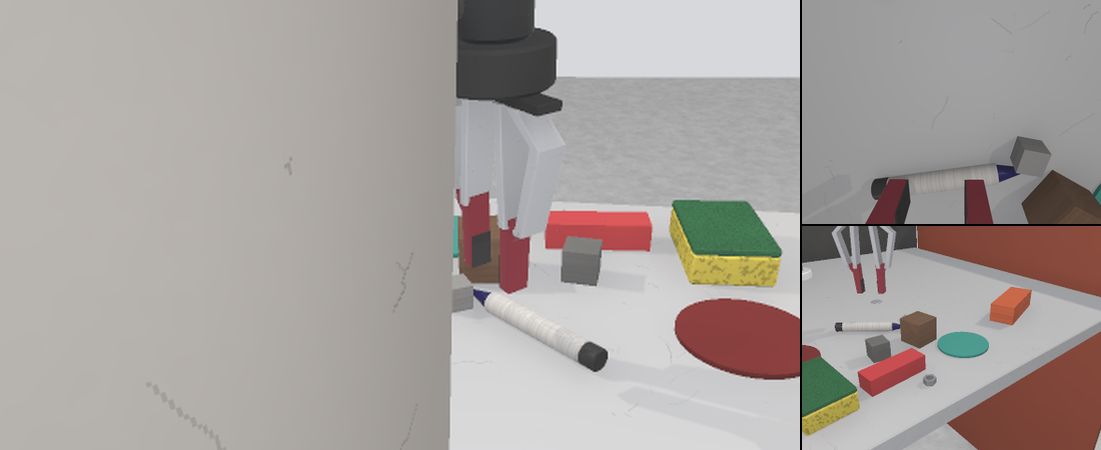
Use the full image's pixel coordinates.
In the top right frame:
Determine if the end effector, advanced 8 centimeters along its pointing direction, would still be short of the marker. Write 1 for yes and 0 for no. Answer: 0
What distance along the pointing axis separates the jaws from the cube located at (x=1063, y=203)? Answer: 3.2 centimeters
wrist camera vertical offset from the gripper's centerline to the cube located at (x=1063, y=203) Answer: down 3.8 centimeters
The block located at (x=1030, y=157) is on the left or the right of the end effector? Answer: right
